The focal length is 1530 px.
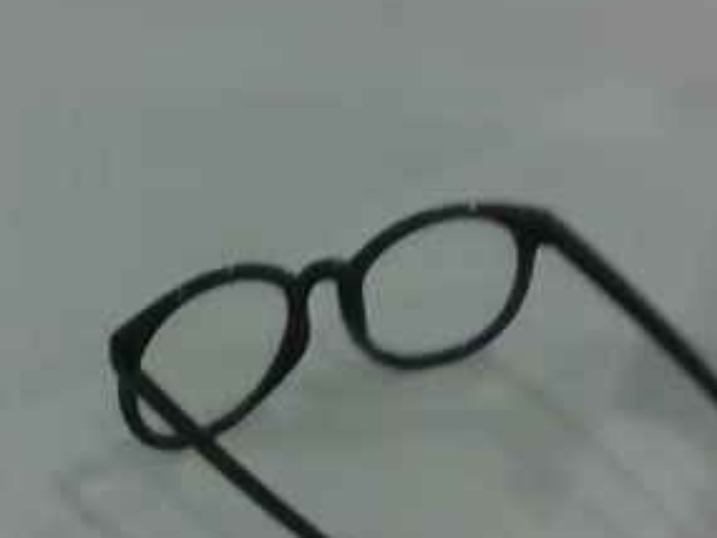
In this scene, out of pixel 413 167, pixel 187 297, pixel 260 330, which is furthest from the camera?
pixel 413 167

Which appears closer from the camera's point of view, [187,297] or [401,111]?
[187,297]

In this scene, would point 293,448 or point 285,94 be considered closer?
point 293,448

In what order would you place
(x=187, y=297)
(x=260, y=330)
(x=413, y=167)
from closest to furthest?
1. (x=187, y=297)
2. (x=260, y=330)
3. (x=413, y=167)

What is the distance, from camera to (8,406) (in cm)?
44.6

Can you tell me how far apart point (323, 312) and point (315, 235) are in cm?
4.6

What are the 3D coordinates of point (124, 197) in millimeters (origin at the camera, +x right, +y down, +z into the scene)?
(-84, -26, 552)

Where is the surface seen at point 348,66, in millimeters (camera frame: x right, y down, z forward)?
(-5, -84, 651)

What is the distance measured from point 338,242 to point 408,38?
0.169m

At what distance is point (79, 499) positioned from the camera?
414 mm

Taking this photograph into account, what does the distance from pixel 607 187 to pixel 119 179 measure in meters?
0.178

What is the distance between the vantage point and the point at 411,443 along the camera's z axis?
0.445m

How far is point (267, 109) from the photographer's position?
2.017ft

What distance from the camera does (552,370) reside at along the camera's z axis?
0.479 meters

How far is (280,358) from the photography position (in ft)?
1.462

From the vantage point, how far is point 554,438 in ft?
1.480

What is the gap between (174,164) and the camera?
574 mm

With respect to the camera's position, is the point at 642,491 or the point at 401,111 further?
the point at 401,111

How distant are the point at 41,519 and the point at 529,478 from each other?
0.137 meters

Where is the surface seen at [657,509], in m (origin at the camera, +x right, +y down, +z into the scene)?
(0.082, 0.066, 0.428)

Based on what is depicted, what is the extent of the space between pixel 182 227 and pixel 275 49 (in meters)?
0.150

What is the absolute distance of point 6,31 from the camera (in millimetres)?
660

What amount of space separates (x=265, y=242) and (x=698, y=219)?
0.502ft
